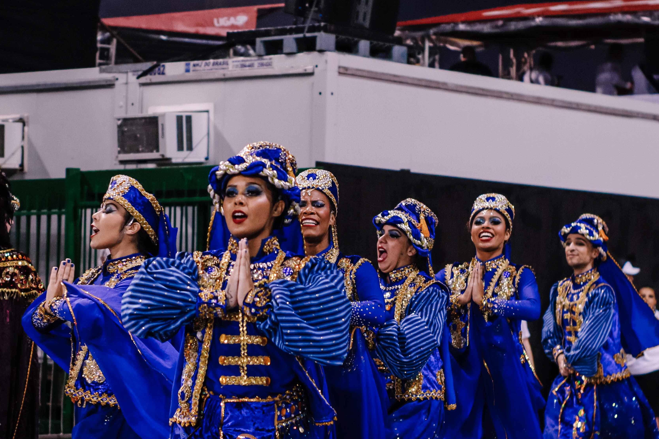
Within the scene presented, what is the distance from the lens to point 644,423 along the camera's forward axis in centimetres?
1033

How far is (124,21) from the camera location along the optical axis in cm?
2728

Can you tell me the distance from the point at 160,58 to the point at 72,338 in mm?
16751

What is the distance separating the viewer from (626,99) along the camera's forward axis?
54.2 ft

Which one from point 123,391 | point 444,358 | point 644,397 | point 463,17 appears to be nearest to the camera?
point 123,391

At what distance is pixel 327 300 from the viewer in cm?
540

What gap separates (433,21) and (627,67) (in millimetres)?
7658

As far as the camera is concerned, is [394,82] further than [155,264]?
Yes

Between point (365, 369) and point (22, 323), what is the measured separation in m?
1.87

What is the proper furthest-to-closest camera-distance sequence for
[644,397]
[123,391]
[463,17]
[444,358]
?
[463,17]
[644,397]
[444,358]
[123,391]

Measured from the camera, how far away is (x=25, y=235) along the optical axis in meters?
14.9

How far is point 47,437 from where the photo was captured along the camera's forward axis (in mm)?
13470

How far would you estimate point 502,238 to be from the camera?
362 inches

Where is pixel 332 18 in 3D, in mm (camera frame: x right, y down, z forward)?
(23, -1743, 14242)

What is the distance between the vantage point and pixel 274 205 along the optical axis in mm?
5646

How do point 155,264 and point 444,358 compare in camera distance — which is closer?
point 155,264

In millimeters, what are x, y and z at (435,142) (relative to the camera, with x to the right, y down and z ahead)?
(947, -695, 14785)

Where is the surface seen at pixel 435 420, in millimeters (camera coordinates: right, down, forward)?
(508, 964, 7894)

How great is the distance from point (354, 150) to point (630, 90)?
6977mm

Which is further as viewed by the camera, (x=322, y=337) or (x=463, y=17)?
(x=463, y=17)

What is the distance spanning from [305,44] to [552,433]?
5071 mm

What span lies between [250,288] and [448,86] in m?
9.62

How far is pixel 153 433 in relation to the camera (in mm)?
6519
